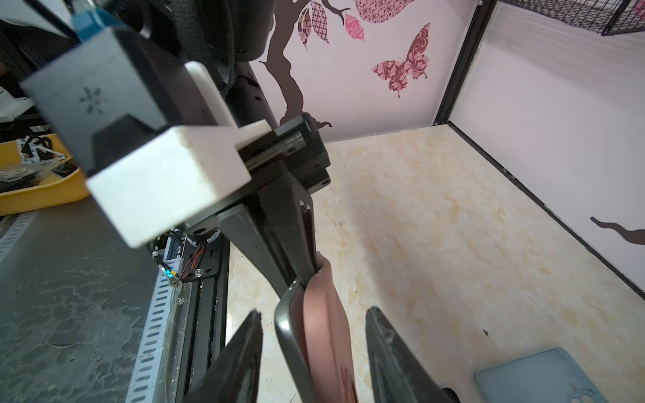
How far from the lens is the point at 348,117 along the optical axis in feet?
2.454

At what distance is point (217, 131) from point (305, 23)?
1.982 ft

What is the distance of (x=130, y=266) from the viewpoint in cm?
44.7

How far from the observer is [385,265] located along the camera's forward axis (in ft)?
1.432

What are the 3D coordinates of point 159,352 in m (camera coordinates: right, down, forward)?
(-0.238, 0.235, 0.350)

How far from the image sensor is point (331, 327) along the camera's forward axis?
0.309ft

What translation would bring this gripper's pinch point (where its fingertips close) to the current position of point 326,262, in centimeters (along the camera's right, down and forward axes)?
(1.0, -0.6, 5.6)

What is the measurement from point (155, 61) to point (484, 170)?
2.443 feet

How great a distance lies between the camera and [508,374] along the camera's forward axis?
1.060ft

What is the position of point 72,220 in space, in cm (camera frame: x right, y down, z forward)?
(-56.2, 6.4, 52.8)

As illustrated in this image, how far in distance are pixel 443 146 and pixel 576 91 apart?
0.888ft

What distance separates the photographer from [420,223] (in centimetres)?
49.9

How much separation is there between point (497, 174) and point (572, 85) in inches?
8.43

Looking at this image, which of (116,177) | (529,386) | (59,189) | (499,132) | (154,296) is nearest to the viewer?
(116,177)

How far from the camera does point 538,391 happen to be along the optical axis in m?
0.310

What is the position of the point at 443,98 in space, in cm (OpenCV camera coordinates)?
(44.4, -29.6, 76.6)

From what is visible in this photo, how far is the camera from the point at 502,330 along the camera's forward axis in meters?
0.360

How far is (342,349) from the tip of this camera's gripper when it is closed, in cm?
3.0

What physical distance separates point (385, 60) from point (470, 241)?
50.3 cm

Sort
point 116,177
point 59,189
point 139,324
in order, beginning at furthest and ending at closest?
1. point 59,189
2. point 139,324
3. point 116,177

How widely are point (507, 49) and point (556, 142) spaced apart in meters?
0.252

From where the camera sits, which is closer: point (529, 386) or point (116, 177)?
point (116, 177)

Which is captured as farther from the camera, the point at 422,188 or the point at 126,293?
the point at 422,188

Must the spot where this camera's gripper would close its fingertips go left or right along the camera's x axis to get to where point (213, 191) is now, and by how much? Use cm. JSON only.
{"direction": "left", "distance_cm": 2.5}

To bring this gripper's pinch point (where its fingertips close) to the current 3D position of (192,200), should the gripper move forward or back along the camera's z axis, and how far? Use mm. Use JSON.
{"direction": "back", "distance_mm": 35}

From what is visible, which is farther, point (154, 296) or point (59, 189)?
point (59, 189)

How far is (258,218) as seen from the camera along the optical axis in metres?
0.130
